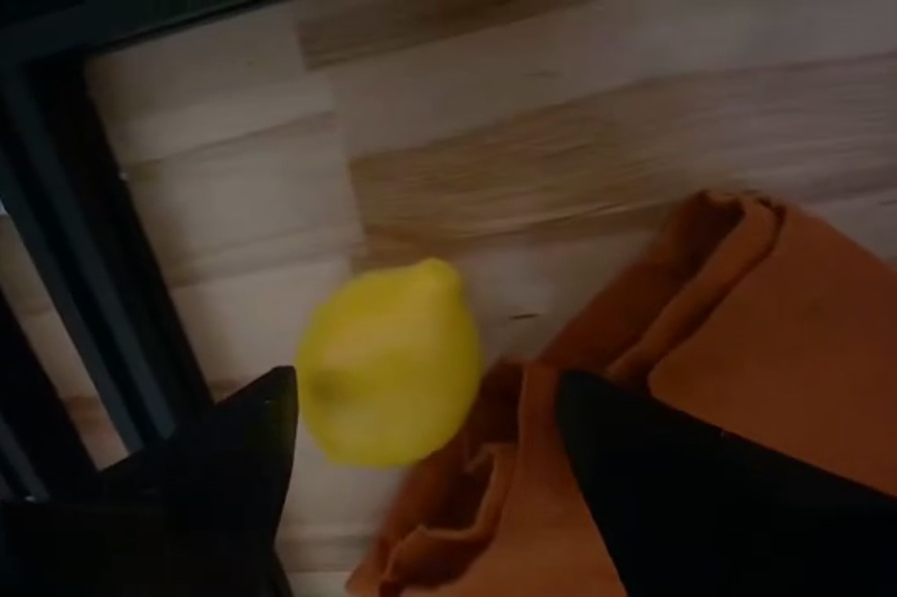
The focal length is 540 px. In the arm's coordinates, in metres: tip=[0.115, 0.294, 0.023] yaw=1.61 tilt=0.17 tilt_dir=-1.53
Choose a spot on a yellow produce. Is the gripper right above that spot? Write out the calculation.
Yellow produce: pixel (388, 361)
Spot straight below the gripper: (434, 378)
Error right in the image ≈ -0.010 m
Error up in the image ≈ 0.003 m
Image right, in the arm's axes = (cos(yaw), sin(yaw)) = (cos(1.61), sin(1.61)) = (-0.039, 0.999)
Image up, in the arm's axes = (-sin(yaw), cos(yaw)) = (-0.999, -0.039)
Move = error right * image right + error up * image up = -0.010 * (-0.039, 0.999) + 0.003 * (-0.999, -0.039) = (-0.003, -0.010) m
Goal = tip + move = (0.115, 0.294) + (-0.003, -0.010) = (0.112, 0.284) m
Distance to move = sqrt((-0.003)^2 + (-0.010)^2) = 0.010 m
Lined up (within 0.02 m)? 0.010 < 0.02, so yes
